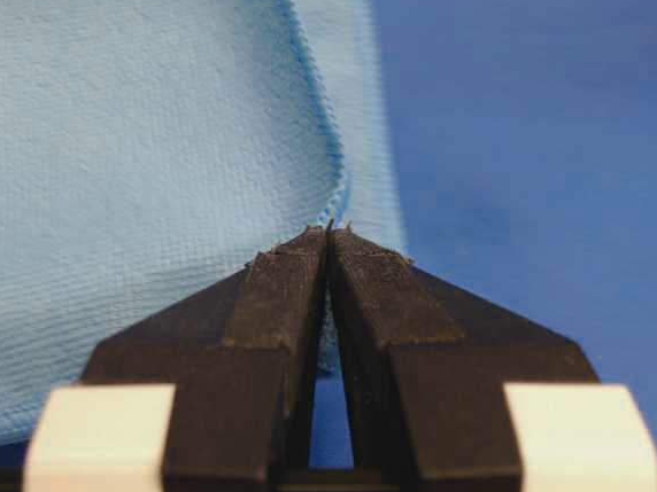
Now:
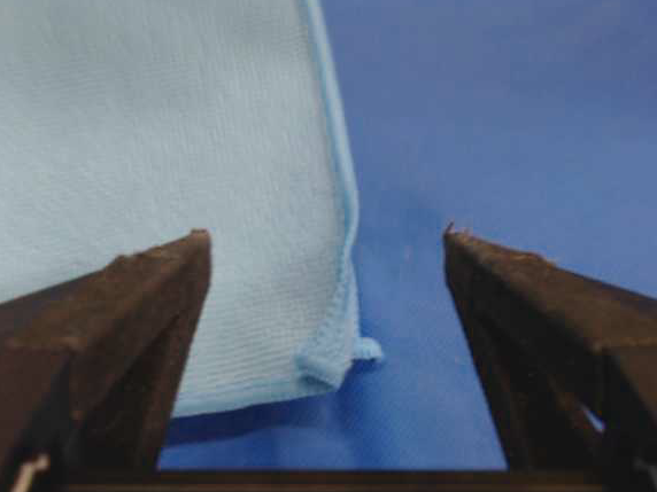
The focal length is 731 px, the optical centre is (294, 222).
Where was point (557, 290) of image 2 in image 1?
on the gripper
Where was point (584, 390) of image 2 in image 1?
on the gripper
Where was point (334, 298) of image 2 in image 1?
hidden
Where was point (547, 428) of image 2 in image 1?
on the gripper
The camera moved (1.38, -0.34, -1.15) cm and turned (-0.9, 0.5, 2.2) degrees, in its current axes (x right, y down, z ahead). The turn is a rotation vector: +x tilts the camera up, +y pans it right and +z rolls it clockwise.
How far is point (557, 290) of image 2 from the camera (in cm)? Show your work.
Same point in image 1: it moves with the camera, so can't triangulate
Depth: about 10.8 cm
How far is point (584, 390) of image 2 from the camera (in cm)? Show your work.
Same point in image 1: it moves with the camera, so can't triangulate
Depth: about 9.2 cm
